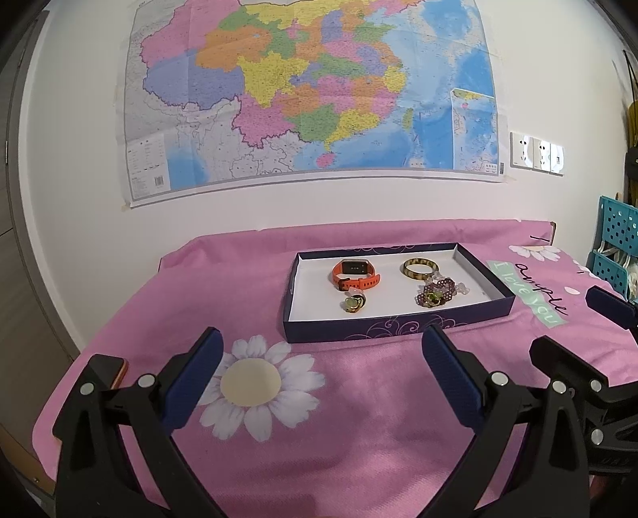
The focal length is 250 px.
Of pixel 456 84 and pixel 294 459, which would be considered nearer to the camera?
pixel 294 459

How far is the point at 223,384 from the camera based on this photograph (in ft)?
0.699

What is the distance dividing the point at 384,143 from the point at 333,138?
0.101 metres

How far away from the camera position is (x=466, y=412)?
2.47 inches

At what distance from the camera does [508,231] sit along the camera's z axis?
483 mm

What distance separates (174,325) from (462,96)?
690 mm

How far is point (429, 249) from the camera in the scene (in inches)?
16.39

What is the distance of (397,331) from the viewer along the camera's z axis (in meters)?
0.260

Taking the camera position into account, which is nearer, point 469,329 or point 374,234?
point 469,329

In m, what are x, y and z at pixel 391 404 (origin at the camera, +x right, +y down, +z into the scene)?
(0.063, 0.128, 0.184)

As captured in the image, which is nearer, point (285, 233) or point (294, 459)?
point (294, 459)

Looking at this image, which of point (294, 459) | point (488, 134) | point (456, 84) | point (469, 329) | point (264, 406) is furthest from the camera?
point (488, 134)

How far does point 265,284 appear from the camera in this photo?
0.391m

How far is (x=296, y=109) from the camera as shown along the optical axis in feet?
1.366

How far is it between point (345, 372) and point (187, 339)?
0.201m

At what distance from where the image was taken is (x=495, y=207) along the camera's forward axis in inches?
19.11

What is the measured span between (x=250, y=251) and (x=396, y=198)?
32.8 centimetres

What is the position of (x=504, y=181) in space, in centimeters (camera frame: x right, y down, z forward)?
(45.2, -19.0, 45.7)

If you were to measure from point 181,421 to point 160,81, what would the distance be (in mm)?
646

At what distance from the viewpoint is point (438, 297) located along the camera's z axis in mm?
305

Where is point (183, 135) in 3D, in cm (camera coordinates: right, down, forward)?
(-29.6, -26.9, 43.3)

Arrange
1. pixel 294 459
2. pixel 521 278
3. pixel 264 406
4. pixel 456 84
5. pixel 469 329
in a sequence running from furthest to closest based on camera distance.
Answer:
1. pixel 456 84
2. pixel 521 278
3. pixel 469 329
4. pixel 264 406
5. pixel 294 459

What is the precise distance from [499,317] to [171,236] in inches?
26.53
